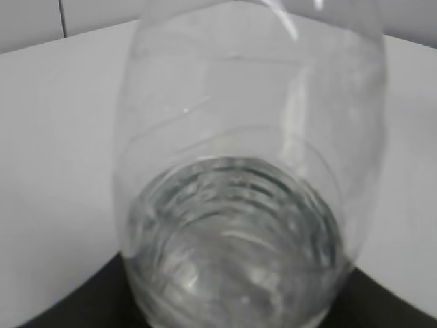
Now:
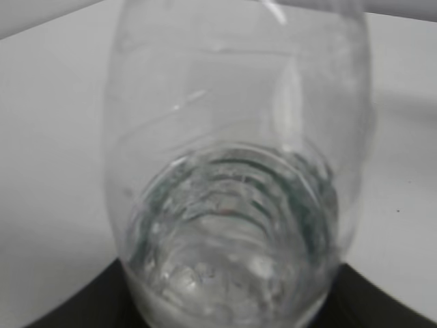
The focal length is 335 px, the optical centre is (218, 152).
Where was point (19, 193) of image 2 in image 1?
[108, 175]
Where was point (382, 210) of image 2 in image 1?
out of view
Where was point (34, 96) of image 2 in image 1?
[127, 88]
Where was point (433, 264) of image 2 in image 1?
out of view
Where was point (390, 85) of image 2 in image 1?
out of view
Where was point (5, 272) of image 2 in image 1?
[91, 246]
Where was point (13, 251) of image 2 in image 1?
[100, 227]
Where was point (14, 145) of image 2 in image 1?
[107, 129]
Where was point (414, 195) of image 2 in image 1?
out of view
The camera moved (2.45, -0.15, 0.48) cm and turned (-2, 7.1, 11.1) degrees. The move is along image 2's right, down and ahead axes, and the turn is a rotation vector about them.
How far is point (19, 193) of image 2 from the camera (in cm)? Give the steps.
Same point in image 1: (108, 175)
Lens distortion: small
With the camera's turn undone = (108, 175) rotated by (2, -7.1, -11.1) degrees = (66, 190)
Shift in x = 66 − 19 = 47 px
Pixels from centre = 66 − 218 = -152 px
Depth = (focal length × move right − pixels from centre × move ahead) / shift = (335 × 2.45 − (-152) × 0.48) / 47 = (820.75 − (-72.96)) / 47 = 893.71 / 47 = 19.0 cm
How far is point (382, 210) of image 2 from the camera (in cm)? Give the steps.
Same point in image 1: out of view, so can't triangulate
Estimated depth ≈ 19.4 cm
